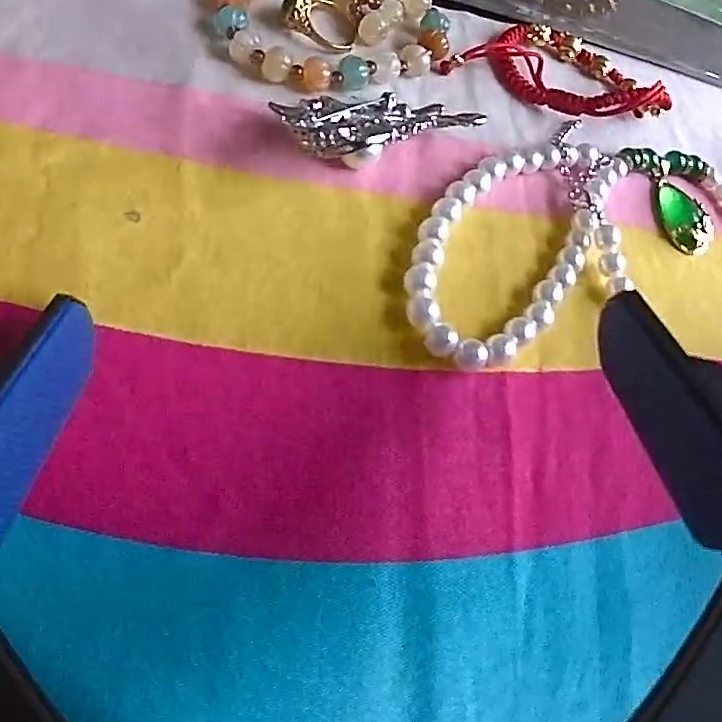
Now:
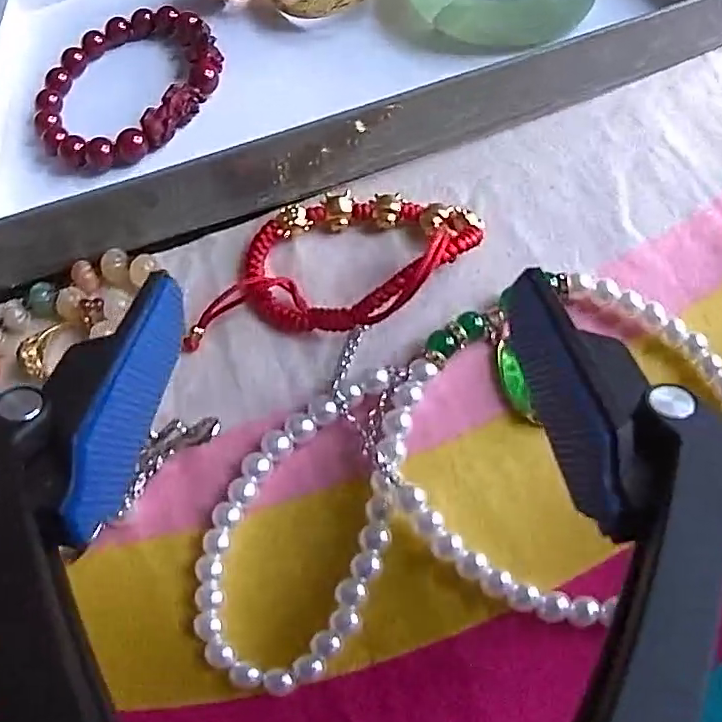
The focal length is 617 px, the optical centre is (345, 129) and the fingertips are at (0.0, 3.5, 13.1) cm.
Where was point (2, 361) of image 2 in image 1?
[254, 2]
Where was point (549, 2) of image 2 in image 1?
out of view
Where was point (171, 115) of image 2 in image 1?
out of view
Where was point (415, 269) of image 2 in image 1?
[628, 99]
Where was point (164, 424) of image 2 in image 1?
[424, 104]
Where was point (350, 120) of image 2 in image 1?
out of view
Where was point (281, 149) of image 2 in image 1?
out of view
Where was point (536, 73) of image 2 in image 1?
[708, 43]
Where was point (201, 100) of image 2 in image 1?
out of view
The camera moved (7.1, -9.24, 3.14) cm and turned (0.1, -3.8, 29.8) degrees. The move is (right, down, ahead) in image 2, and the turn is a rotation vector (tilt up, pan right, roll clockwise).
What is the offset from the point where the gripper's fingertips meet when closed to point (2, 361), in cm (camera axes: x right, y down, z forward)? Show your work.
In image 1: (254, 2)
Lens distortion: too large to triangulate
Depth by eye ≈ 15.7 cm
Right of the camera ≈ -10.5 cm
Down from the camera ≈ 7.1 cm
From the fingertips = (right, down, depth) - fingertips = (-10.5, 7.1, 15.7) - (0.0, 3.5, 13.1) = (-10.5, 3.6, 2.6) cm
Would closing now pinch that exact spot? no
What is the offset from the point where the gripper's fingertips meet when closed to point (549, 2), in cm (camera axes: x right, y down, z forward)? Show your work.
In image 1: out of view, so can't triangulate
Depth by eye ≈ 20.1 cm
Right of the camera ≈ 7.0 cm
Down from the camera ≈ -4.4 cm
From the fingertips = (right, down, depth) - fingertips = (7.0, -4.4, 20.1) - (0.0, 3.5, 13.1) = (7.0, -7.9, 7.0) cm
Would closing now pinch that exact spot? no
